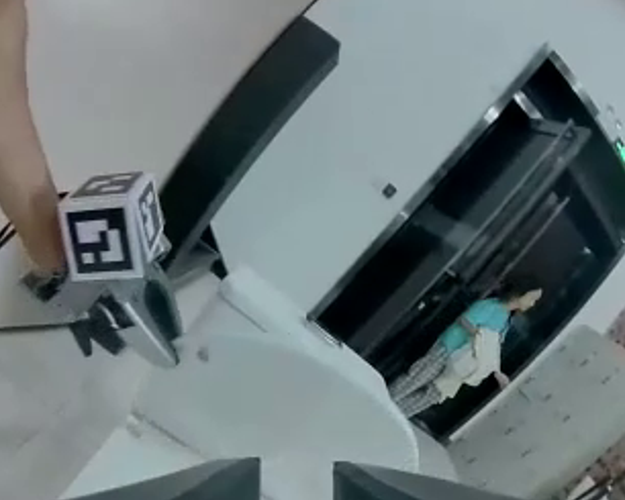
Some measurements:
Tell me the distance from the camera to the surface at (x=558, y=139). No need to be exact.
About 2.2 m.
Tell me the distance from the camera to the surface at (x=489, y=82). No need to be exact.
About 2.1 m.
Tell me the distance from the camera to the surface at (x=450, y=441). No need to be exact.
About 2.5 m.
